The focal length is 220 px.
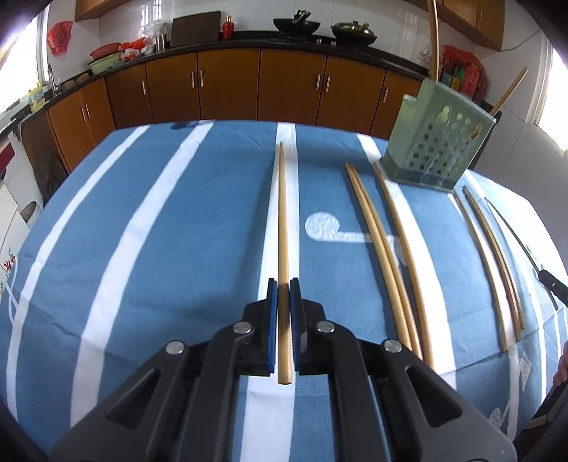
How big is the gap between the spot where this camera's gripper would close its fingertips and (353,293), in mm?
56

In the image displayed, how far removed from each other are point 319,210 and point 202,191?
0.12 metres

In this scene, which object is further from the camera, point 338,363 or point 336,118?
point 336,118

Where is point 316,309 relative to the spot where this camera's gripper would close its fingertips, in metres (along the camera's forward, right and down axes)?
(-0.042, 0.014, -0.002)

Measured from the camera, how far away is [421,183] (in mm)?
251

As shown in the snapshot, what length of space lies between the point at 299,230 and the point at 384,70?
135.5 centimetres

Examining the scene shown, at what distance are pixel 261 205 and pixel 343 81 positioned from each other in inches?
49.44

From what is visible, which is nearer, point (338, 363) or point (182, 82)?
point (338, 363)

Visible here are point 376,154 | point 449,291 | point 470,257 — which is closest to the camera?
point 449,291

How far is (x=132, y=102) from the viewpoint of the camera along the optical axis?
1044 millimetres

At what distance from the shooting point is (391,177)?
0.25m

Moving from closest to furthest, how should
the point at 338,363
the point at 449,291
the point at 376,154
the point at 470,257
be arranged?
1. the point at 338,363
2. the point at 449,291
3. the point at 470,257
4. the point at 376,154

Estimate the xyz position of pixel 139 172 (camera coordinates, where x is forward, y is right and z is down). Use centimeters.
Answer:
(21.9, -17.7, -7.3)

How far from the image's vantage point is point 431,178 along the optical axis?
0.798 feet

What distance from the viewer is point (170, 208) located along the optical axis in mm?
186

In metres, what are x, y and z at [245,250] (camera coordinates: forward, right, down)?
(0.165, -0.029, 0.014)

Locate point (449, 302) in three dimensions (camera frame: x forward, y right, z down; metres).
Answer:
(0.146, 0.148, 0.063)

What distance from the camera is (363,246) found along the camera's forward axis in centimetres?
17.9

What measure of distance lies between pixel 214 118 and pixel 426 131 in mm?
1356

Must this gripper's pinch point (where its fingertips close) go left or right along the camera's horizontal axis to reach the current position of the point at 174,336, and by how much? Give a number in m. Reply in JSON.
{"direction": "left", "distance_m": 0.070}

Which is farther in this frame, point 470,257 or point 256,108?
point 256,108

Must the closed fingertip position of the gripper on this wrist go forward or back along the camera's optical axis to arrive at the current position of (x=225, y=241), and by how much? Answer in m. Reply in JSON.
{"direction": "forward", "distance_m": 0.038}

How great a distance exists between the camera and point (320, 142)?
0.29 m

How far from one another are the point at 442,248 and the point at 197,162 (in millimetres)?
292

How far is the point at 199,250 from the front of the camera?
0.16 m

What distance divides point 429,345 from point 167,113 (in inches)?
64.10

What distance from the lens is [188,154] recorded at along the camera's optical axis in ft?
0.81
